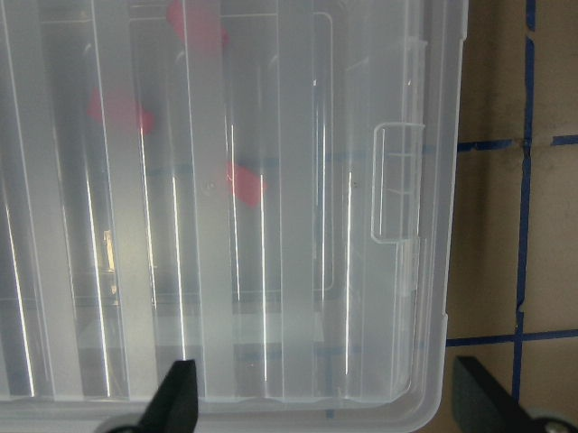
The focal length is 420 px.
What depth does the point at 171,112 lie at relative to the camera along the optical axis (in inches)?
10.92

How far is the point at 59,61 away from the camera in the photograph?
0.884 feet

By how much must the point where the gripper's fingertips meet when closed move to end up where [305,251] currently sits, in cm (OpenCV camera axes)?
(-0.3, -3.3, 13.9)

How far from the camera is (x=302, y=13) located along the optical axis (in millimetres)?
267

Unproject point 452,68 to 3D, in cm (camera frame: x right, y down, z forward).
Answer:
(10.5, -9.7, 27.6)

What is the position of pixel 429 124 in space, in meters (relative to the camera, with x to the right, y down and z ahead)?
(0.091, -0.060, 0.283)

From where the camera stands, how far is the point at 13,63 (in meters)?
0.269

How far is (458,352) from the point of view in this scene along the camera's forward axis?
20.19 inches

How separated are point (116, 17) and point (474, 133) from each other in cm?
37.2

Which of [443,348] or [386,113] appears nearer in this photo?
[386,113]

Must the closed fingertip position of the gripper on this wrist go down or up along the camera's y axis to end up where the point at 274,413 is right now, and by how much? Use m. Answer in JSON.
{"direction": "down", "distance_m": 0.093}

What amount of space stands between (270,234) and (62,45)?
0.599ft

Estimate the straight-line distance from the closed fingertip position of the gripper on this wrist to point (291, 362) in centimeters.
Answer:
16.4

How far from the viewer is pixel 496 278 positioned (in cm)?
49.5

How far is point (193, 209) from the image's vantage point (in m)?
0.291

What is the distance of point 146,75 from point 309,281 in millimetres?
179

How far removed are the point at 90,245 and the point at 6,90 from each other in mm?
115

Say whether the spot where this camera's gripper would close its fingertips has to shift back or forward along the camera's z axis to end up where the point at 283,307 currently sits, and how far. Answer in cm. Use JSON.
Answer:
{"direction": "forward", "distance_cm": 14.6}

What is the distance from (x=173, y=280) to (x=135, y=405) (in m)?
0.108

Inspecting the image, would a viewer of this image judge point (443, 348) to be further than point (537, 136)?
No

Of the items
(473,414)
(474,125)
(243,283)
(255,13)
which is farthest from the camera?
(474,125)

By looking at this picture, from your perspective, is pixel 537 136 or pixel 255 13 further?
pixel 537 136

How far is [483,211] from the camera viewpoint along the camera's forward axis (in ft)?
1.573

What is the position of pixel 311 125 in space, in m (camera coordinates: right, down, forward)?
(0.011, -0.059, 0.281)

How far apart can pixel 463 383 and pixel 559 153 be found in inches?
16.92

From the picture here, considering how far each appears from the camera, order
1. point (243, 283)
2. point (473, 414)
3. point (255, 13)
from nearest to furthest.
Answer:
point (473, 414) < point (255, 13) < point (243, 283)

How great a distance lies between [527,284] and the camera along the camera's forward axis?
1.631 ft
